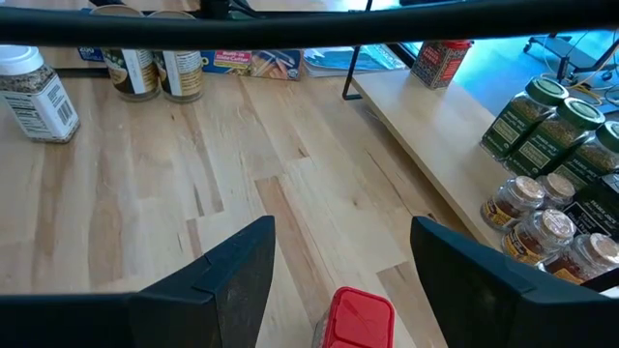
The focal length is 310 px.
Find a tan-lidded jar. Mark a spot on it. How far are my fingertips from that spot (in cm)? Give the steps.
Where the fingertips would meet: pixel (346, 229), depth ≈ 10.9 cm
Tan-lidded jar: pixel (516, 199), depth ≈ 31.9 cm
Forward = object depth - fingertip depth = 31.9 - 10.9 = 21.0 cm
Right of the fingertips ≈ 19.7 cm
Down from the fingertips ≈ 0.6 cm
Distance = sqrt(forward^2 + right^2 + down^2) = sqrt(21.0^2 + 19.7^2 + 0.6^2) = 28.8 cm
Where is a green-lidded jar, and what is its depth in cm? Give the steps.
Position in the image: (532, 105)
Edge pixels: (508, 102), (533, 127)
Size in pixels = sqrt((533 - 508)^2 + (127 - 102)^2) = 35 px
Actual size ≈ 4.3 cm
Distance from the camera = focal length * actual size / size in pixels = 310 * 4.3 / 35 = 38.1 cm
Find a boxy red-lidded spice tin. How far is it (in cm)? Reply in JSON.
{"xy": [355, 325], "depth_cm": 22.1}
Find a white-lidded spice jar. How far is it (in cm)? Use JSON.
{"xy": [33, 92], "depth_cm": 32.2}
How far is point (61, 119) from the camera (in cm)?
35.9
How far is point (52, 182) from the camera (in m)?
0.341
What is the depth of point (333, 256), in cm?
34.5
